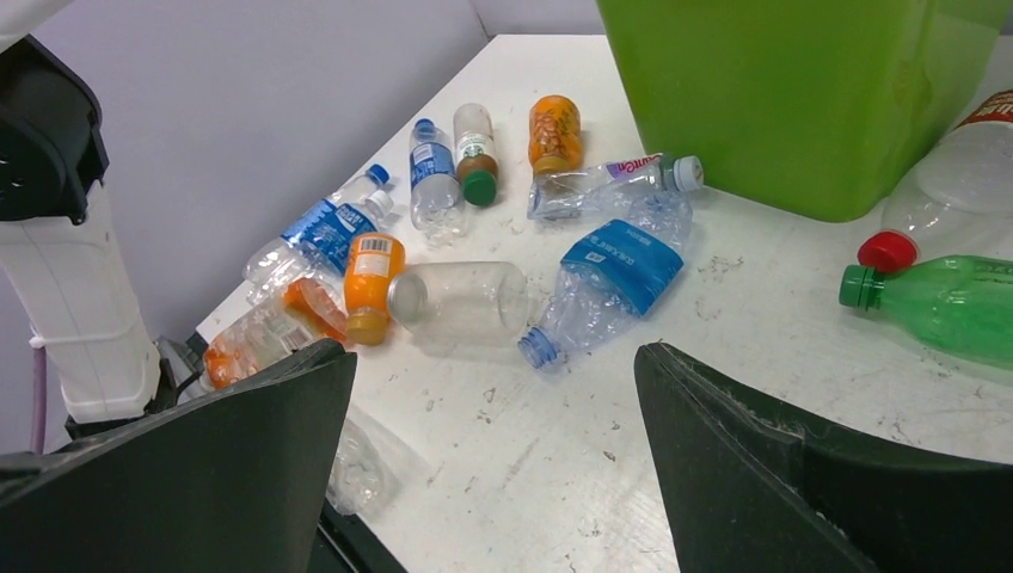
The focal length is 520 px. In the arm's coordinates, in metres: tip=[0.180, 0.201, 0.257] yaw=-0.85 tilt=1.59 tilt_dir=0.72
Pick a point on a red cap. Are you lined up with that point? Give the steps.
Red cap: at (888, 253)
Spot straight below the gripper: (657, 559)
Offset right in the image ≈ 0.198 m
Offset up in the image ≈ 0.164 m
Image right, in the arm's axes = (cos(yaw), sin(yaw)) = (cos(-0.85), sin(-0.85)) = (0.660, -0.751)
Image up, in the arm's axes = (-sin(yaw), cos(yaw)) = (0.751, 0.660)
Move = offset right × image right + offset up × image up = 0.198 × (0.660, -0.751) + 0.164 × (0.751, 0.660) = (0.254, -0.040) m
Goal = tip + move = (0.180, 0.201) + (0.254, -0.040) = (0.434, 0.161) m
Length of the move = √(0.254² + (-0.040)²) = 0.257 m
Lined up (within 0.02 m)? 0.257 ≥ 0.02, so no
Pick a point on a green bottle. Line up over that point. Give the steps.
Green bottle: at (947, 299)
Spot straight below the gripper: (657, 559)
Offset right in the image ≈ 0.209 m
Offset up in the image ≈ 0.117 m
Image right, in the arm's axes = (cos(yaw), sin(yaw)) = (cos(-0.85), sin(-0.85)) = (0.660, -0.751)
Image up, in the arm's axes = (-sin(yaw), cos(yaw)) = (0.751, 0.660)
Move = offset right × image right + offset up × image up = 0.209 × (0.660, -0.751) + 0.117 × (0.751, 0.660) = (0.226, -0.080) m
Goal = tip + move = (0.180, 0.201) + (0.226, -0.080) = (0.406, 0.121) m
Length of the move = √(0.226² + (-0.080)²) = 0.240 m
Lined up before moving (within 0.02 m)? 0.240 ≥ 0.02, so no
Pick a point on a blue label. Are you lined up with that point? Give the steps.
Blue label: at (631, 257)
Spot straight below the gripper: (657, 559)
Offset right in the image ≈ 0.027 m (as if seen from straight overhead; perspective puts the point's pixel left of the landing spot)
Offset up in the image ≈ 0.231 m
Image right, in the arm's axes = (cos(yaw), sin(yaw)) = (cos(-0.85), sin(-0.85)) = (0.660, -0.751)
Image up, in the arm's axes = (-sin(yaw), cos(yaw)) = (0.751, 0.660)
Move = offset right × image right + offset up × image up = 0.027 × (0.660, -0.751) + 0.231 × (0.751, 0.660) = (0.191, 0.132) m
Goal = tip + move = (0.180, 0.201) + (0.191, 0.132) = (0.371, 0.333) m
Length of the move = √(0.191² + 0.132²) = 0.232 m
Lined up (within 0.02 m)? 0.232 ≥ 0.02, so no
